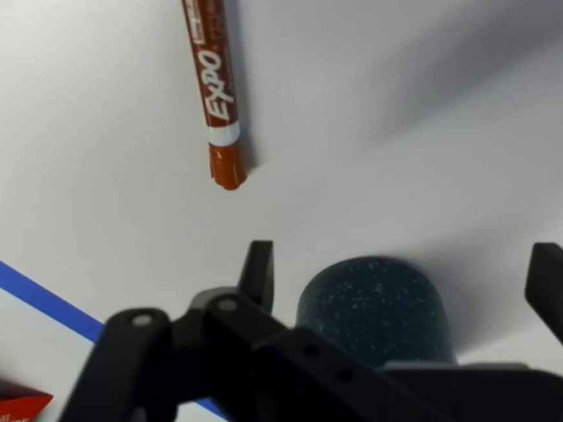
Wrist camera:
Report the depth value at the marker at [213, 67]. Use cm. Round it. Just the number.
22
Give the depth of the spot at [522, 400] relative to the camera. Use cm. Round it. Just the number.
9
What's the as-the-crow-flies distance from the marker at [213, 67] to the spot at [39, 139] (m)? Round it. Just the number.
0.11
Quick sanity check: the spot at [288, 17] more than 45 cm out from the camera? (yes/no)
no
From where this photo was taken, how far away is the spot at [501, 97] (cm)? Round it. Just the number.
23
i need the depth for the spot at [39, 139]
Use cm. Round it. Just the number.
26
